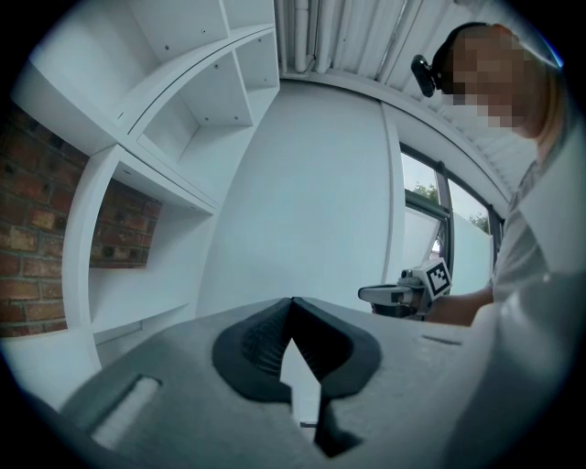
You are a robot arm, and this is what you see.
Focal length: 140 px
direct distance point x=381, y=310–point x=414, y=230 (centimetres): 136.5
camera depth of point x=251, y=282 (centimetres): 64.7
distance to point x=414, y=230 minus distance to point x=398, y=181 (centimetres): 40.6
